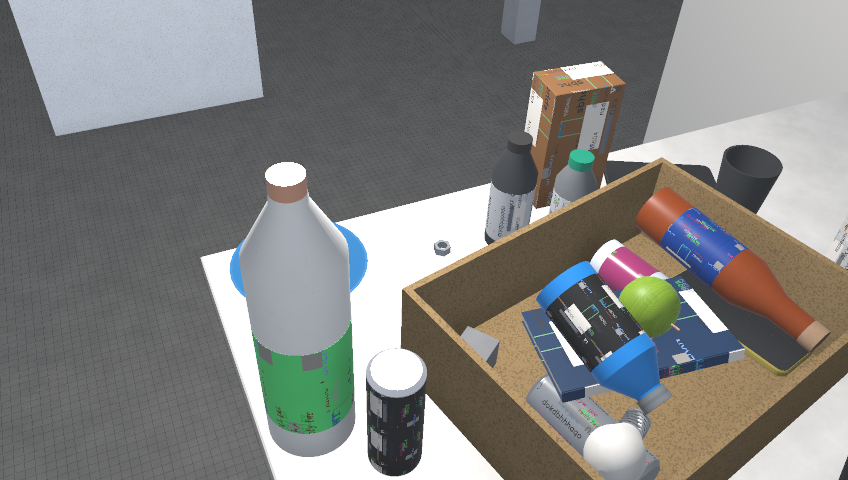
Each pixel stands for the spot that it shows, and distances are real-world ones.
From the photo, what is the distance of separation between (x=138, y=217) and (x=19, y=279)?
325mm

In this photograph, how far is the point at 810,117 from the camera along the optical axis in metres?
1.229

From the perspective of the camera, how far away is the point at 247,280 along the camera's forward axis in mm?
575

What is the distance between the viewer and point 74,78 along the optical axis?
2.137 m

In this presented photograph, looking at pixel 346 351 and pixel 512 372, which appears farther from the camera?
pixel 512 372

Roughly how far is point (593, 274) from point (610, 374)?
94 mm

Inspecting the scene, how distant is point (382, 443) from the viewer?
66.6 centimetres

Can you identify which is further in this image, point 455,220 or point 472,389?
point 455,220

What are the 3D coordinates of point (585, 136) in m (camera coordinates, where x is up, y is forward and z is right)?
(0.136, 0.960, 0.212)

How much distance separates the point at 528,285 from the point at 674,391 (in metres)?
0.199

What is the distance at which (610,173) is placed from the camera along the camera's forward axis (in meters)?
1.073

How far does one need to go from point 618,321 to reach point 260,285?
1.043 feet

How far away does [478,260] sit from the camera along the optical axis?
76.8 centimetres

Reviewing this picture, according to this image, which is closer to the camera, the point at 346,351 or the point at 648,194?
the point at 346,351

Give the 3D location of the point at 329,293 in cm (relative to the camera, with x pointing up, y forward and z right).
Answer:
(-4.2, 58.1, -7.5)

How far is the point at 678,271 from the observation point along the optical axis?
930 millimetres

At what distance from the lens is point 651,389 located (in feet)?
2.134
